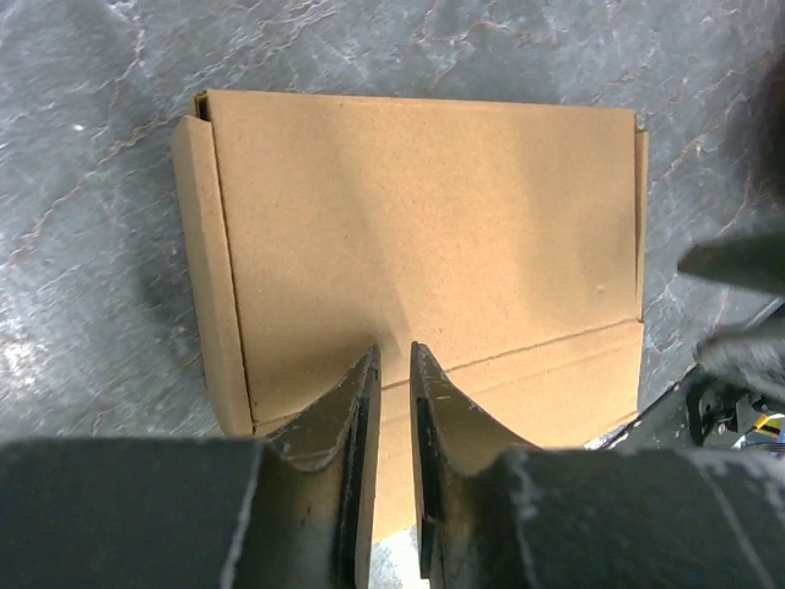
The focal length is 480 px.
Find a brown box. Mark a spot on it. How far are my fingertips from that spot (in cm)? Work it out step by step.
Where the fingertips would meet: at (392, 358), depth ~ 14.9 cm
Brown box: at (472, 230), depth ~ 16.2 cm
Ahead = object depth - fingertip depth = 16.2 - 14.9 = 1.3 cm
Right of the fingertips ~ 2.7 cm
Down from the fingertips ~ -4.2 cm
Straight-line distance = sqrt(ahead**2 + right**2 + down**2) = sqrt(1.3**2 + 2.7**2 + (-4.2)**2) = 5.2 cm
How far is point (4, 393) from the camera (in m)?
0.145
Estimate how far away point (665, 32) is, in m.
0.282
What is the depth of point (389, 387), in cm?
15.5
